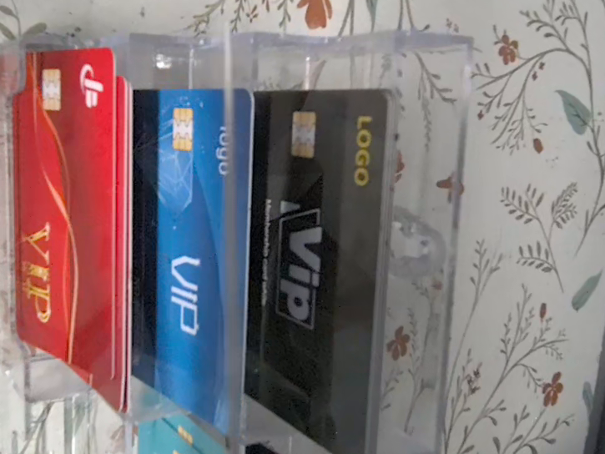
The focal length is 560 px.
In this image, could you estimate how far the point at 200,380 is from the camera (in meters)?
0.158

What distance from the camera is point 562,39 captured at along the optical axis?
30.8 centimetres

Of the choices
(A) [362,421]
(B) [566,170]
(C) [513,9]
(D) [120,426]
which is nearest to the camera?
(A) [362,421]

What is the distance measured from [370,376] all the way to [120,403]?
0.223 ft

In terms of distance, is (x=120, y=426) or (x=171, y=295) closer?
(x=171, y=295)

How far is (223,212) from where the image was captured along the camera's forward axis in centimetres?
14.5

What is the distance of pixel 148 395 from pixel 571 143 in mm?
265

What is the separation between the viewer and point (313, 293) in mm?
150

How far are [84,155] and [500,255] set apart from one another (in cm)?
23.0

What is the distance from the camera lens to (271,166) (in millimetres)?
157

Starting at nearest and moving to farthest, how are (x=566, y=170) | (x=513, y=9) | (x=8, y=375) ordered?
1. (x=8, y=375)
2. (x=513, y=9)
3. (x=566, y=170)

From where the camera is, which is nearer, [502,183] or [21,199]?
[21,199]

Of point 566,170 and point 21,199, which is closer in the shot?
point 21,199

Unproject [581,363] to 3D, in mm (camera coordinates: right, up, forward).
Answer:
(163, -75, 364)

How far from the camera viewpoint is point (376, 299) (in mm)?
140

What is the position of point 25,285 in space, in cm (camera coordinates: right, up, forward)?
(-8.8, -1.7, 17.0)

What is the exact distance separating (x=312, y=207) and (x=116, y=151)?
53mm

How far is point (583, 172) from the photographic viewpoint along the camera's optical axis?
0.335m

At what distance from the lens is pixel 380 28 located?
244 mm

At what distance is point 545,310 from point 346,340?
0.228 meters

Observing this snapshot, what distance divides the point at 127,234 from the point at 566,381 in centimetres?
30.5

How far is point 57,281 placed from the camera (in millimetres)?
162

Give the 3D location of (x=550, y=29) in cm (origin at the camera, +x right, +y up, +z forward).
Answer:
(12.5, 9.6, 30.1)
